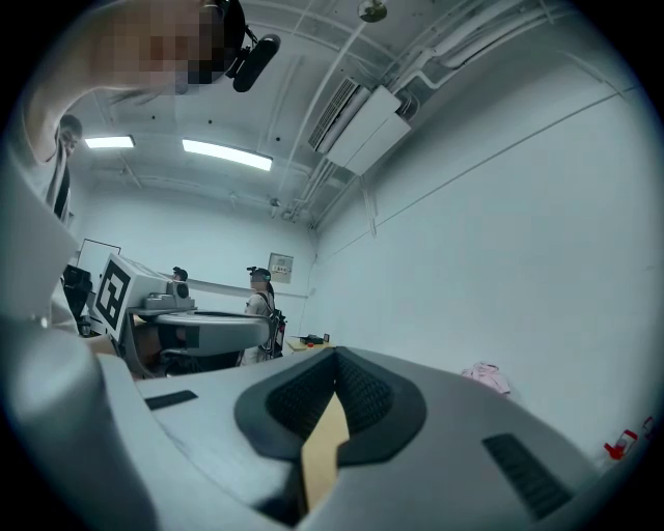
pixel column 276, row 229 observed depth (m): 3.11
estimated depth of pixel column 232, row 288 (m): 2.52
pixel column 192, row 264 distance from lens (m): 2.23
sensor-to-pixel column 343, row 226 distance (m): 2.46
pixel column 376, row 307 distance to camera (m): 1.55
